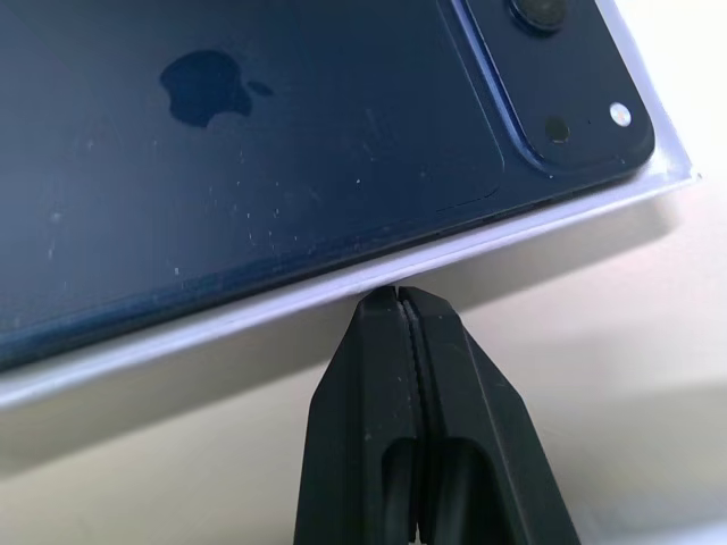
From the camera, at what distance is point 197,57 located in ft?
0.288

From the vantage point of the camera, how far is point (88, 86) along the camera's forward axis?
0.272ft

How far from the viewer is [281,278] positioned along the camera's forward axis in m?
0.083

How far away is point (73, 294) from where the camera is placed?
74 mm

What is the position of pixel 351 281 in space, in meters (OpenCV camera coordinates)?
(-0.001, 0.002, 0.088)

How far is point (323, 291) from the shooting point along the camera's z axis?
88mm

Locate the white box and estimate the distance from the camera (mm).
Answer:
(227, 324), 84 mm

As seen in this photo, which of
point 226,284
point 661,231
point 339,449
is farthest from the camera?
point 661,231

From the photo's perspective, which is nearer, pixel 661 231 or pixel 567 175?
pixel 567 175

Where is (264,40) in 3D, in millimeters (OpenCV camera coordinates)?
(-19, -48, 91)

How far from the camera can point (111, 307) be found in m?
0.075

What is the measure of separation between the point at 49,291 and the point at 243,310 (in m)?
0.032

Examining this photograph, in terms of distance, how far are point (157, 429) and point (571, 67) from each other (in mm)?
129

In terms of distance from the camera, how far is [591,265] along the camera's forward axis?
0.133 m

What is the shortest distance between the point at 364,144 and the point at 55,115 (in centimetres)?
5.8

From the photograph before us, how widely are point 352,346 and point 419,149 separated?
47mm

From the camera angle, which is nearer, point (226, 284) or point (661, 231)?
point (226, 284)

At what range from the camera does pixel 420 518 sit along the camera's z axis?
6.3 centimetres
